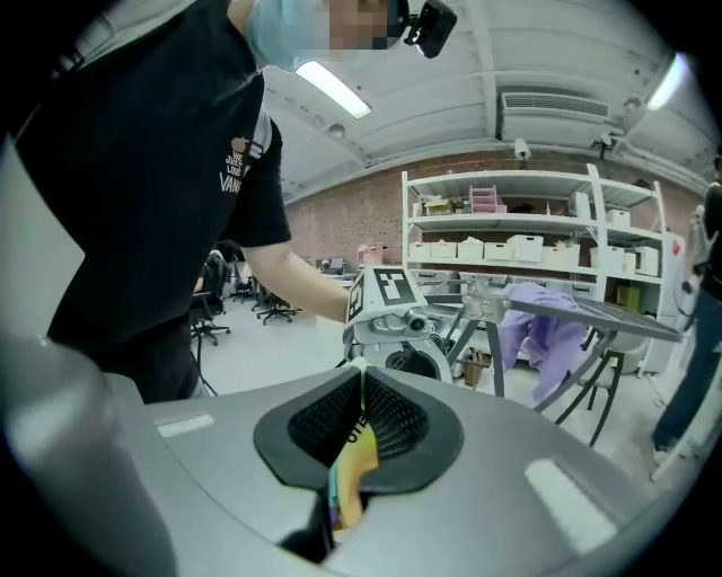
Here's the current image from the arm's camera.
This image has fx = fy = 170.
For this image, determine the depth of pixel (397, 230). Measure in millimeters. 2476 millimeters.
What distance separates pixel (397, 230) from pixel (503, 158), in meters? 1.783 meters.
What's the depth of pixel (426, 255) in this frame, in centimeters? 166.3 centimeters.
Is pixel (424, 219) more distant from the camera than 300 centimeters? No.
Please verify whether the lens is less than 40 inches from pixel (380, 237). No.
